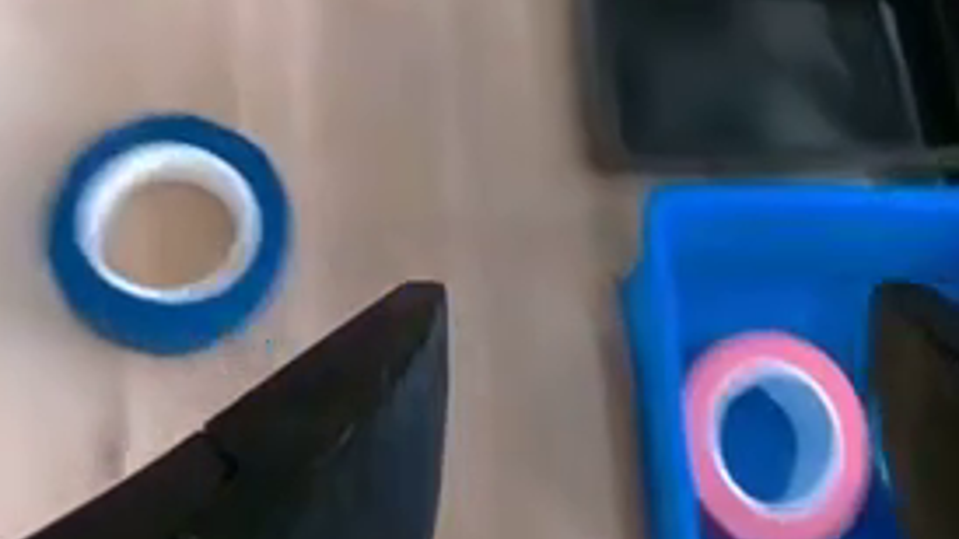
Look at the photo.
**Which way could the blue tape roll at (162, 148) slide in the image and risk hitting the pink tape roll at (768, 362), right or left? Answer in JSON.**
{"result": "right"}

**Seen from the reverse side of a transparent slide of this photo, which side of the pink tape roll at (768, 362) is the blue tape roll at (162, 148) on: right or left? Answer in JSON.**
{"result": "right"}

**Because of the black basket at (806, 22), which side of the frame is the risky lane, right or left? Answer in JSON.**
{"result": "right"}

